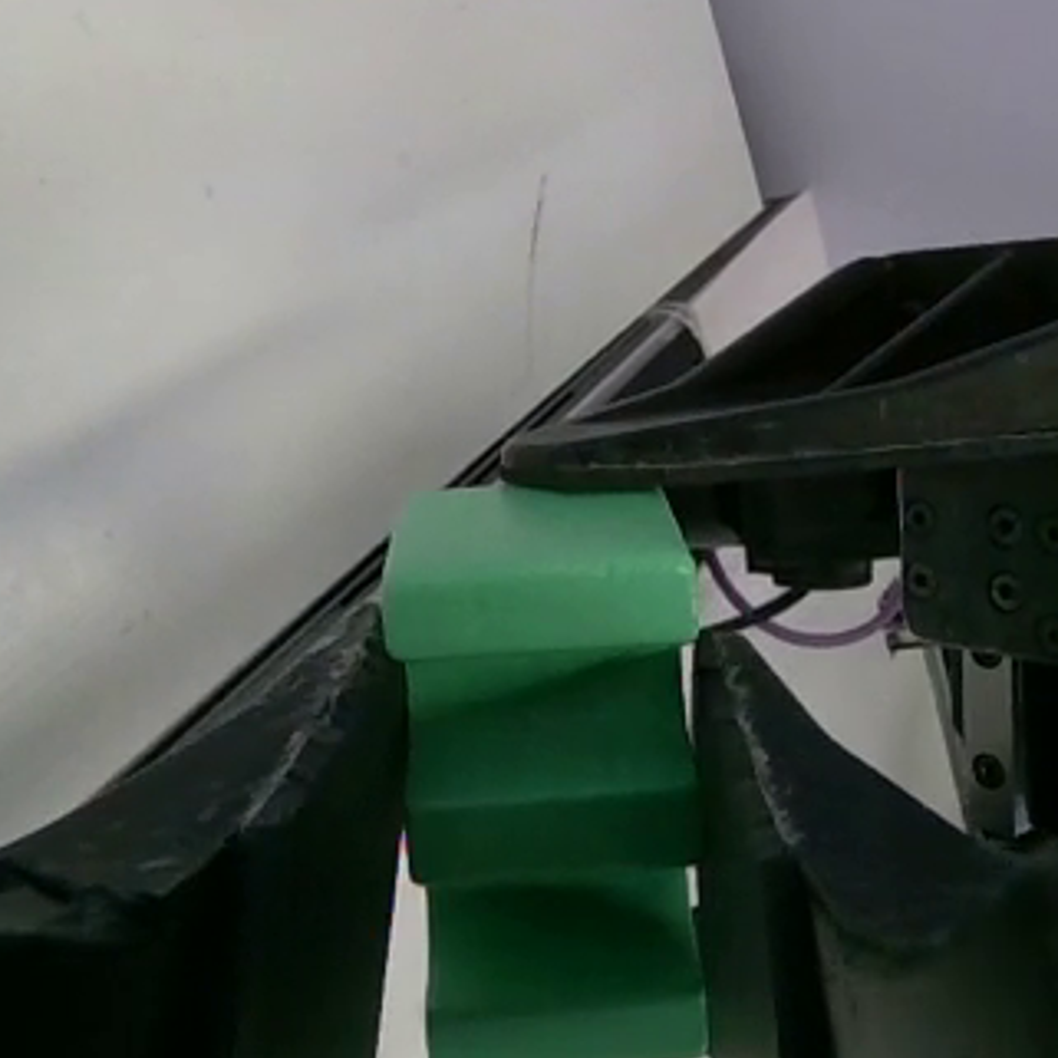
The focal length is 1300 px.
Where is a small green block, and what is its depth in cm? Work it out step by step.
Position in the image: (558, 779)
Edge pixels: (543, 685), (557, 875)
Apparent size = √((557 − 543)² + (875 − 685)²) = 191 px
Physical size ≈ 1.9 cm
Distance from the camera = focal length × physical size / apparent size = 1300 × 1.9 / 191 = 12.9 cm
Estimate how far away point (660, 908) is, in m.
0.142
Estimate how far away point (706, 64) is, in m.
0.722
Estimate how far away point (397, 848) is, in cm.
13.0
